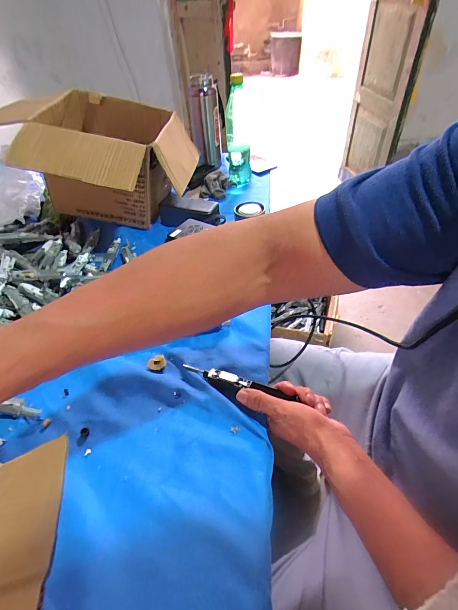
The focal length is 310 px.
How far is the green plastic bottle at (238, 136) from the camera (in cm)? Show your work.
Edges: (234, 73), (240, 187)
Physical size ~ 28.2 cm
Size in pixels = sqrt((240 - 234)**2 + (187 - 73)**2) = 114 px
Distance = focal length * physical size / size in pixels = 310 * 28.2 / 114 = 76.7 cm
